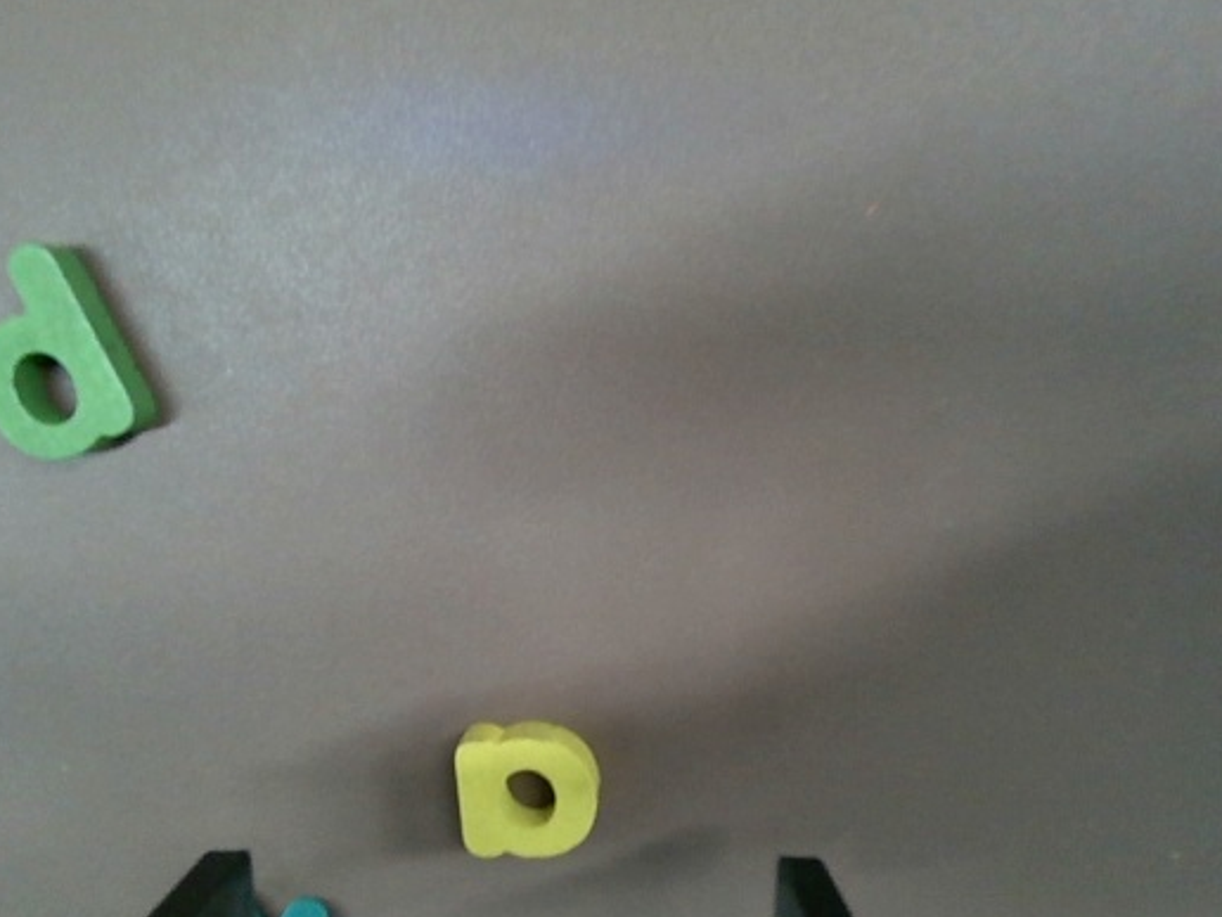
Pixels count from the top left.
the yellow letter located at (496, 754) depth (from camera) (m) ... 0.165
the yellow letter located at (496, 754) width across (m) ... 0.025
